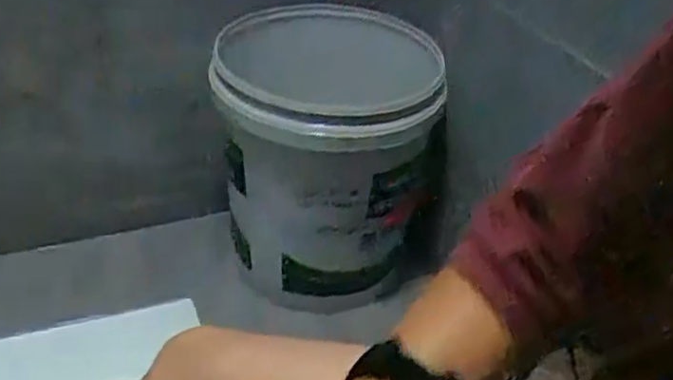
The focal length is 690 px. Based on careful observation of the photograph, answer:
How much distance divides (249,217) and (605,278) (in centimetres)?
76.8

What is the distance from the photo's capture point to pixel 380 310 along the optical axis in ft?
3.788

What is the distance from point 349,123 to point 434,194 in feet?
0.795

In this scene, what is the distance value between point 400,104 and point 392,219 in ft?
0.675

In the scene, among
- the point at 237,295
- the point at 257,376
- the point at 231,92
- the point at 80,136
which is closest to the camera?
the point at 257,376

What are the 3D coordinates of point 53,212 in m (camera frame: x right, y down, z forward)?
(-0.459, 0.036, 1.124)

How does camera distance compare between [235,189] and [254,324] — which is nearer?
[235,189]

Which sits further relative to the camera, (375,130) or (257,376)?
(375,130)

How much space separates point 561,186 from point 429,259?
787 millimetres

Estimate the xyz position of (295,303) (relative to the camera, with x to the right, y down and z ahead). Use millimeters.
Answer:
(-68, 189, 1149)

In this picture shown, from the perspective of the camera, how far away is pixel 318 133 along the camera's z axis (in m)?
0.891

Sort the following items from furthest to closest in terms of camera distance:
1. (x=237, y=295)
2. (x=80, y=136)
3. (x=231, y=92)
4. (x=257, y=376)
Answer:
1. (x=237, y=295)
2. (x=80, y=136)
3. (x=231, y=92)
4. (x=257, y=376)

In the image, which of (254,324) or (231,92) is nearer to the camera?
(231,92)

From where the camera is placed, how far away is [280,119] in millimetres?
889

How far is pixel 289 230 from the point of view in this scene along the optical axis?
1.086 metres

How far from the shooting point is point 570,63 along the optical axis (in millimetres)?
1034

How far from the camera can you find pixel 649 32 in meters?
0.939

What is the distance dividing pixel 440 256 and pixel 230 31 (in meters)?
0.497

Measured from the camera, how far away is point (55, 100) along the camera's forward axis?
0.981 metres

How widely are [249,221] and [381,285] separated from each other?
0.238 meters

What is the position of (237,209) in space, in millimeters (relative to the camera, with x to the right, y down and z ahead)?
(-154, 30, 1076)

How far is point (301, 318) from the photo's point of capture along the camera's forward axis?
45.60 inches

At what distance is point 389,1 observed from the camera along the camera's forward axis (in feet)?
3.920
